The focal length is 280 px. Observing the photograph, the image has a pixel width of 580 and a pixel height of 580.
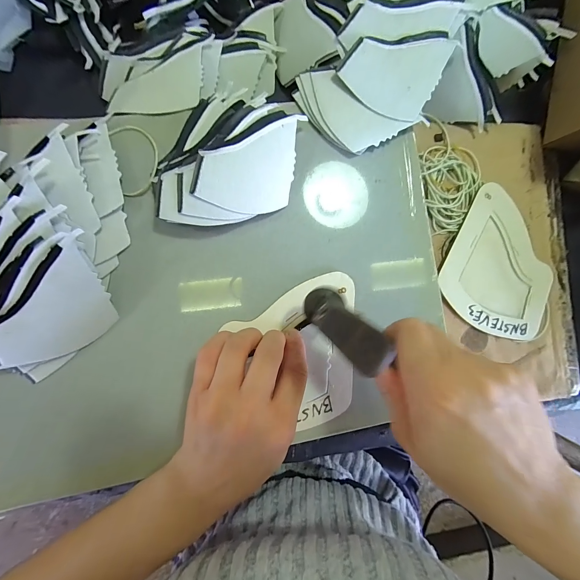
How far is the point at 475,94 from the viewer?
0.264 metres

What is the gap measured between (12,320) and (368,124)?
0.994ft

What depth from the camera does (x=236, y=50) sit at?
0.858ft

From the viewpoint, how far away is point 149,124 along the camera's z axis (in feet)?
0.753

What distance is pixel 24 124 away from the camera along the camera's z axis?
22.7 centimetres

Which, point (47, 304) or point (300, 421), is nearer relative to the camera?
point (47, 304)

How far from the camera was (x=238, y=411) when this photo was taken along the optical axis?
17.2 cm

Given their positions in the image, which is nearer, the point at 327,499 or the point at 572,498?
the point at 572,498

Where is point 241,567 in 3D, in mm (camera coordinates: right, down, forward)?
(-29, 166, 169)

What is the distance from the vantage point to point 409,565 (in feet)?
0.558

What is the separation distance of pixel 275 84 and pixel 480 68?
0.615 feet

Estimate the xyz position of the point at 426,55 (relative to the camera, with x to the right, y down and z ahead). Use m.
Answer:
(0.114, -0.195, 0.236)

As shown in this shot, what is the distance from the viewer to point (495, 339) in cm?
28.6

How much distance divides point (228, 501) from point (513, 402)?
0.601ft

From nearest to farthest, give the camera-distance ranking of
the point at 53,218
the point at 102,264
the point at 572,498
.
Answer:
1. the point at 572,498
2. the point at 53,218
3. the point at 102,264

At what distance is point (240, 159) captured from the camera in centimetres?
21.3

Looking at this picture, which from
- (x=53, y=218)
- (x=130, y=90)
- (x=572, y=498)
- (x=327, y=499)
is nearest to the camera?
(x=572, y=498)

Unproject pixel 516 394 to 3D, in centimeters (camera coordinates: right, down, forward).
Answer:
(12.1, 5.6, 15.2)

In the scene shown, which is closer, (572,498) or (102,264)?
(572,498)

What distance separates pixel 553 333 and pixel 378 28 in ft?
1.087

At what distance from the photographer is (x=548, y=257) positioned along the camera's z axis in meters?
0.295

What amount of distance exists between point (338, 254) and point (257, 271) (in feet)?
0.237

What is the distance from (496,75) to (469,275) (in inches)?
7.23
